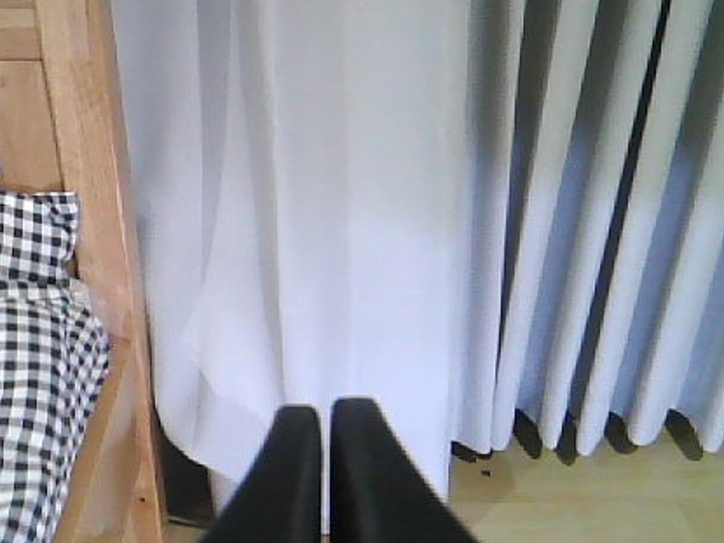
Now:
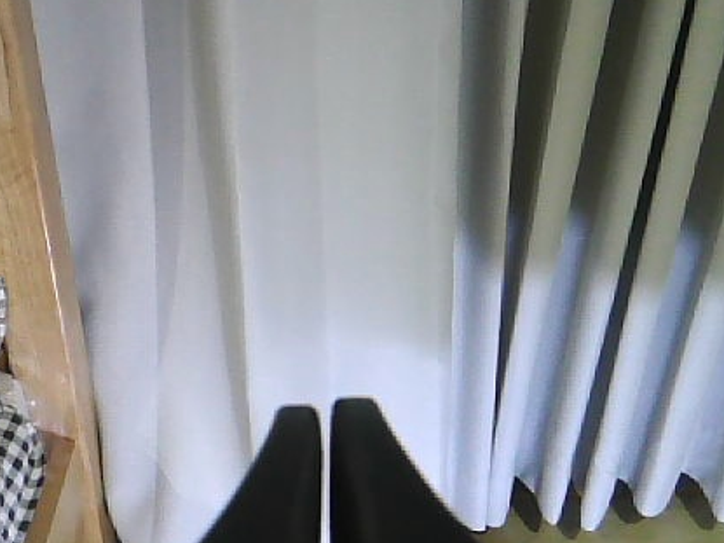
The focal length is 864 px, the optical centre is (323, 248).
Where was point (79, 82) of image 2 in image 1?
[140, 30]
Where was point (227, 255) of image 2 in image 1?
[265, 182]
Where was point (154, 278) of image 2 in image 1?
[200, 205]
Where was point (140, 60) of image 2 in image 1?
[192, 12]
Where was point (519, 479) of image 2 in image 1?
[520, 409]
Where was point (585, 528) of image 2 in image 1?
[581, 453]
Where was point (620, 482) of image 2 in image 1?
[613, 414]
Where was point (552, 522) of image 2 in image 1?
[550, 448]
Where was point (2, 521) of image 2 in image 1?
[80, 384]
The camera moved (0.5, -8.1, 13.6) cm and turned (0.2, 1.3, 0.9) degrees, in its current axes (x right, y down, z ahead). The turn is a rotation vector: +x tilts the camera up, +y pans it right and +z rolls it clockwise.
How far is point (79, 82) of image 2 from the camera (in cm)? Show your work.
Match in image 1: (140, 30)
Lens distortion: small
With the camera's turn undone = (140, 30) rotated by (-0.2, -1.3, -0.9) degrees = (116, 35)
Shift in y = 35 - 82 = -47 px
Pixels from centre = 35 - 248 = -213 px
Depth = (focal length * move down - pixels from centre * move ahead) / shift = (864 * (-8.1) - (-213) * 13.6) / (-47) = (-6998.4 - (-2896.8)) / (-47) = -4101.6 / (-47) = 87.3 cm
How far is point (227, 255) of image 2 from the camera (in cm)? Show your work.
Match in image 1: (265, 182)
Lens distortion: small
With the camera's turn undone = (265, 182) rotated by (-0.2, -1.3, -0.9) degrees = (244, 186)
Shift in y = 186 - 255 = -69 px
Pixels from centre = 186 - 248 = -62 px
Depth = (focal length * move down - pixels from centre * move ahead) / shift = (864 * (-8.1) - (-62) * 13.6) / (-69) = (-6998.4 - (-843.2)) / (-69) = -6155.2 / (-69) = 89.2 cm
